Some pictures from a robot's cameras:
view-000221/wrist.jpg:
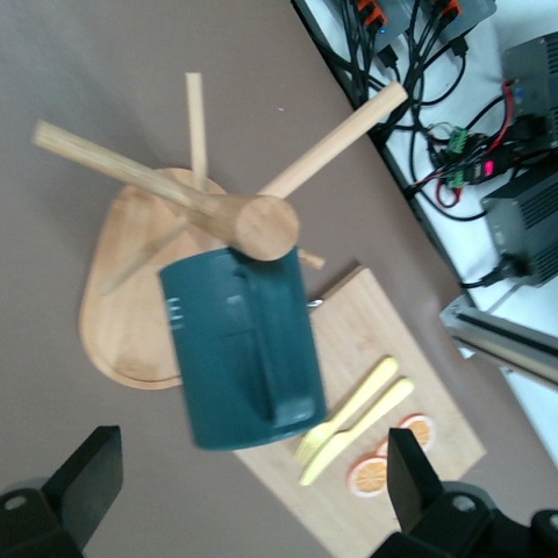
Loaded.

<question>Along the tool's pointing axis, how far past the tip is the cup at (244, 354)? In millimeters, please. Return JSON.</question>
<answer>{"value_mm": 46}</answer>
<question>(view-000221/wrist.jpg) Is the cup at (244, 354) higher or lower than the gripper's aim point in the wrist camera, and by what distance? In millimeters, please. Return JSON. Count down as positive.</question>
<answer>{"down_mm": -26}</answer>
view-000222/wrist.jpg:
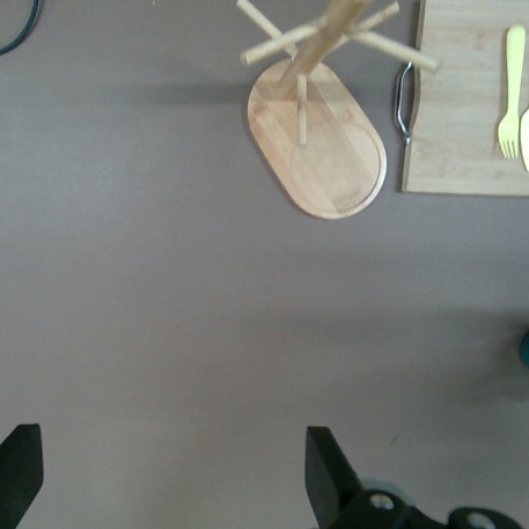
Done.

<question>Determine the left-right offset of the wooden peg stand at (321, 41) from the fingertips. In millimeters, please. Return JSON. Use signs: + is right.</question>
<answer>{"right_mm": 110}</answer>
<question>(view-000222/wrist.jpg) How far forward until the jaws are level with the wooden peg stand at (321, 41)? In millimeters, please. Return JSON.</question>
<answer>{"value_mm": 230}</answer>
